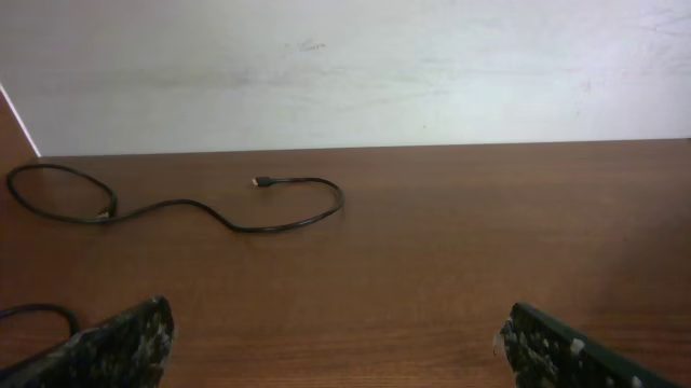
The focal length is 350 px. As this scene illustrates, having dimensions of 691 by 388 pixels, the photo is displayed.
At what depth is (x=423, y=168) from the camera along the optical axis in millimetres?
547

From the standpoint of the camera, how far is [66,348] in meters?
0.064

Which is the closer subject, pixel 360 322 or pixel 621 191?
pixel 360 322

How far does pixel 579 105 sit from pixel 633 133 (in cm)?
12.5

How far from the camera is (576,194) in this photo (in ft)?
1.547

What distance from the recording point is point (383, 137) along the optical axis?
62.2 cm

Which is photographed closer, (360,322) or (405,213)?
(360,322)

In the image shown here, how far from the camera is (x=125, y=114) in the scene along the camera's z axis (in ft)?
1.960

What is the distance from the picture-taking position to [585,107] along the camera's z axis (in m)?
0.595

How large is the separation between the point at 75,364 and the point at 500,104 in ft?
2.103

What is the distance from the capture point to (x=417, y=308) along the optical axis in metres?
0.311

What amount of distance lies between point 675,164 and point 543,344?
0.659 meters

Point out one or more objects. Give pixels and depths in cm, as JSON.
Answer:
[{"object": "white wall", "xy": [346, 65], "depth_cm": 56.0}]

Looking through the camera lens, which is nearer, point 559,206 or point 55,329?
point 55,329

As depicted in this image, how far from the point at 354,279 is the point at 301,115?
34.7 centimetres

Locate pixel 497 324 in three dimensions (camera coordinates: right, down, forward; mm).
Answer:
(128, 110, 294)

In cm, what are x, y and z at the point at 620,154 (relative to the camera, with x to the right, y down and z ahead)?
(45.4, -6.7, 57.5)

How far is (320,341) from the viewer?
0.285 metres
